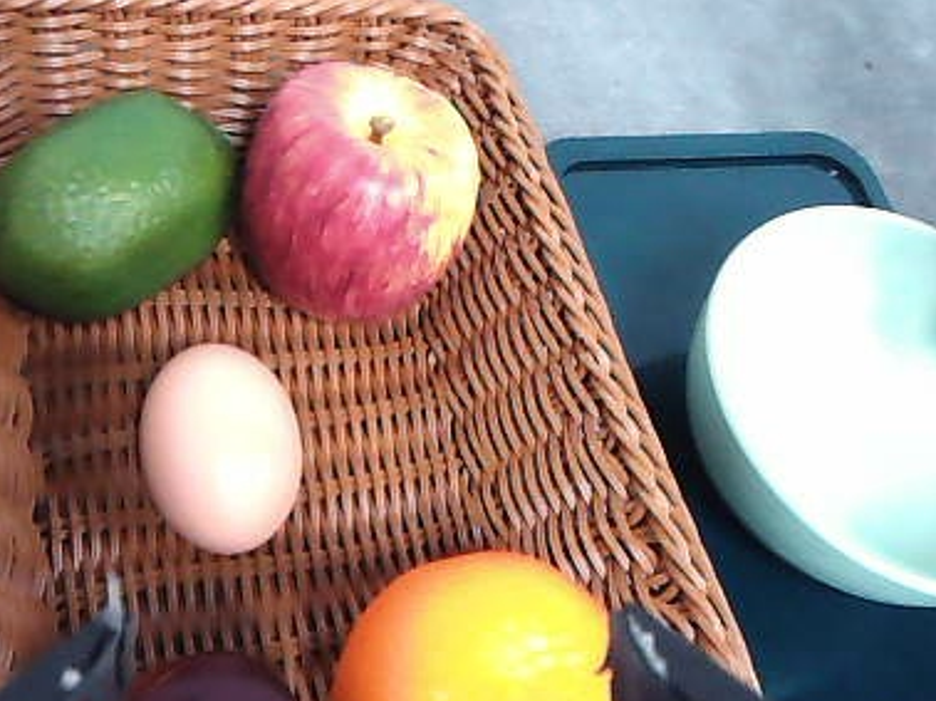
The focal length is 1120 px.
Prompt: Now determine: the egg or the bowl, which is farther from the camera? Use a full sentence.
Response: Measured from the camera, the farther of the egg and the bowl is the bowl.

Prompt: i wonder if the apple is wider than 94 mm
Response: no

Prompt: The apple — depth? No need to be exact. Use a full sentence.
Response: The range from the camera to the apple is 313 mm.

